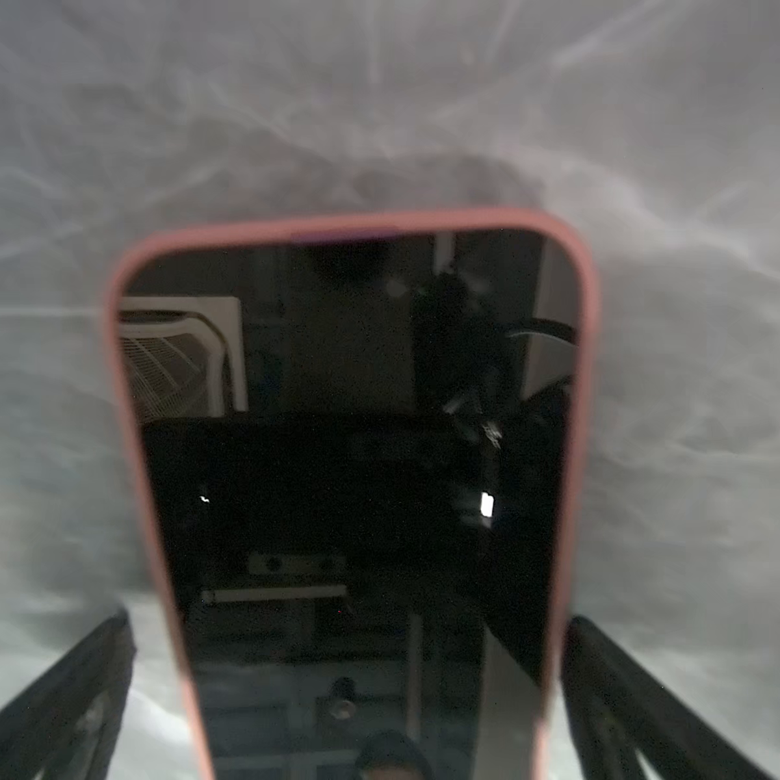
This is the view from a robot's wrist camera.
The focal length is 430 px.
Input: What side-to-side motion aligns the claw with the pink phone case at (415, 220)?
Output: 0.012 m to the right.
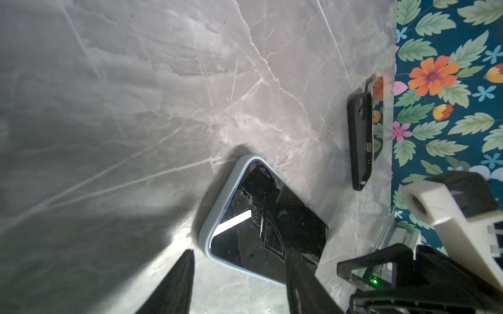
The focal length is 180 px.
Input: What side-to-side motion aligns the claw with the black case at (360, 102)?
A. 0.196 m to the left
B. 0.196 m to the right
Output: B.
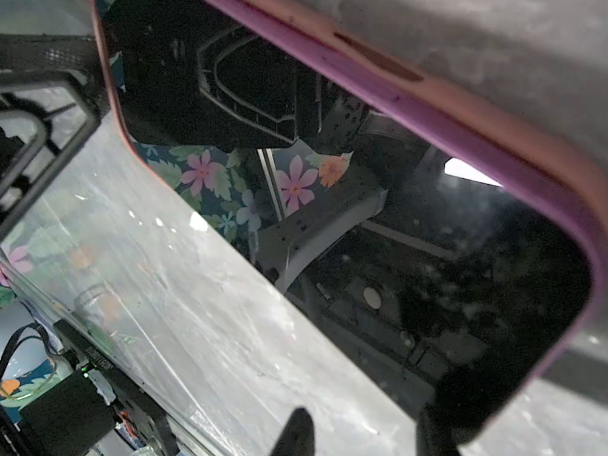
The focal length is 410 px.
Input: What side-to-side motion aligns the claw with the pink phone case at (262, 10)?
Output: 0.020 m to the left.
